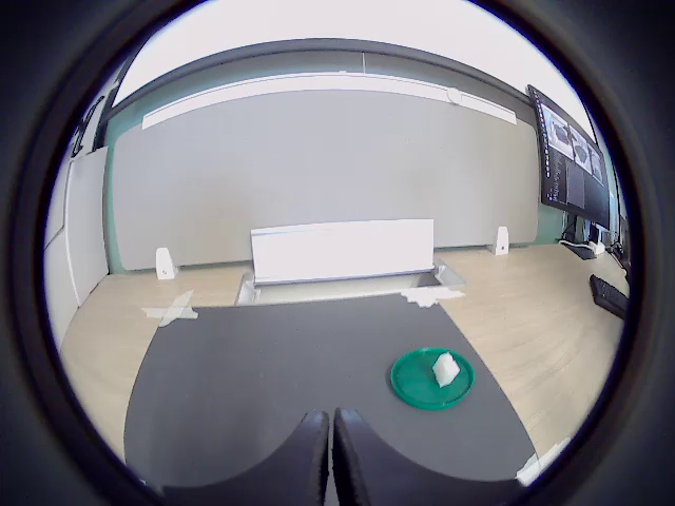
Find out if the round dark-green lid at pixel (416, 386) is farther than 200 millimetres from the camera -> yes
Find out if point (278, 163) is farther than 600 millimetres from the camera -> no
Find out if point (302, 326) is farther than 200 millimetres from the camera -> yes
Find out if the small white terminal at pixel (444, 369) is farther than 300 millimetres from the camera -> no
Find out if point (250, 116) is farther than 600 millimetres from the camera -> no
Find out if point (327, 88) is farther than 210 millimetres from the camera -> yes
